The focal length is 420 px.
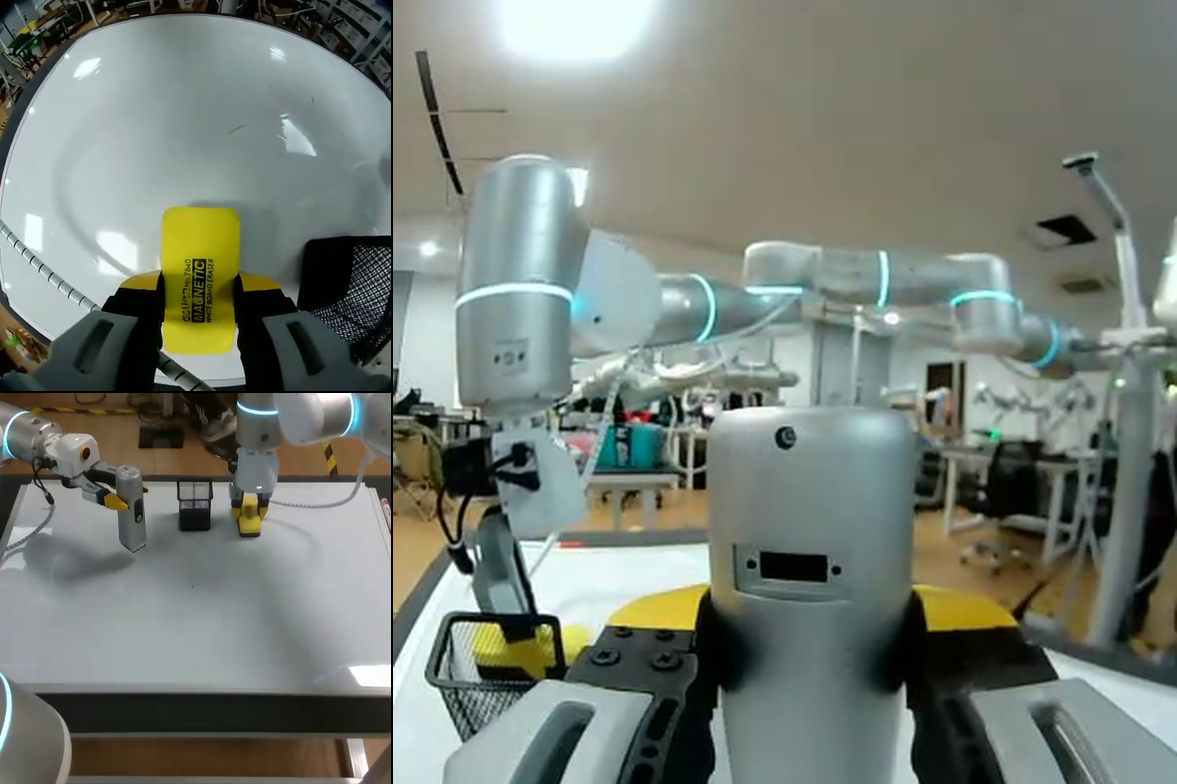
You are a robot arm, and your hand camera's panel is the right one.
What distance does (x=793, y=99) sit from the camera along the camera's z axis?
1851mm

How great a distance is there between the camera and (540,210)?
0.812 ft

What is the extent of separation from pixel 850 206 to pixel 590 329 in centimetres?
307.6

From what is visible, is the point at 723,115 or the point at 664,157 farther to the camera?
the point at 664,157

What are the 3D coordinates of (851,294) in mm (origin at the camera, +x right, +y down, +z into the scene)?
(119, -175, 733)

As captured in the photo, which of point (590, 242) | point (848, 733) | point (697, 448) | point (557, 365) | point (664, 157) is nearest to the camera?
point (848, 733)

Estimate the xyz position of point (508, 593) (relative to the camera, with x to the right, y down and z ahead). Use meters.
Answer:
(-0.196, 0.135, 0.219)

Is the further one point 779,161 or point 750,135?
point 779,161

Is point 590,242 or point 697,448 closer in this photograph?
point 590,242

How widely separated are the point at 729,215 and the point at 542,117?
72.74 inches

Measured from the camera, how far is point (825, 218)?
10.660 ft

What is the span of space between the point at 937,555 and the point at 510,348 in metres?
3.050

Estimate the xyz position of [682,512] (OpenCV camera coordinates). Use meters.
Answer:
(-0.970, 1.111, 3.715)

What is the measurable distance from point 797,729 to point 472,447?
0.916 feet

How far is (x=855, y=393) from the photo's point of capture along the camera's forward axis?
528.1 cm

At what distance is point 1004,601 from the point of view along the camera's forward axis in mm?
1872

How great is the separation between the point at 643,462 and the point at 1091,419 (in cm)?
365.1

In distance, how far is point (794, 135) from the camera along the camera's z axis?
7.174 feet

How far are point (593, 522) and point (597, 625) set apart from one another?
306.6cm

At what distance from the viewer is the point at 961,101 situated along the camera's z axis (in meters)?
1.629

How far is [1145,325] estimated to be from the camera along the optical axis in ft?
2.380

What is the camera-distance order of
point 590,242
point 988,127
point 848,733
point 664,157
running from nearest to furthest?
point 848,733 → point 590,242 → point 988,127 → point 664,157

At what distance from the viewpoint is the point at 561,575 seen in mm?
464
